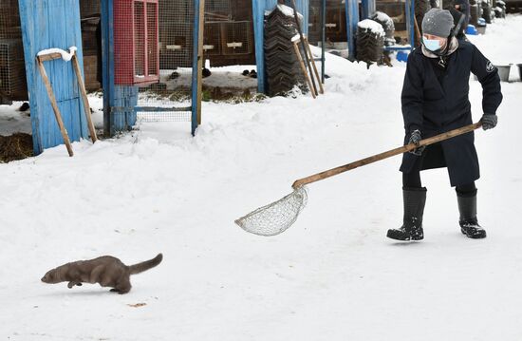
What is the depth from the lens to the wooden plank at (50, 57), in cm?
966.4
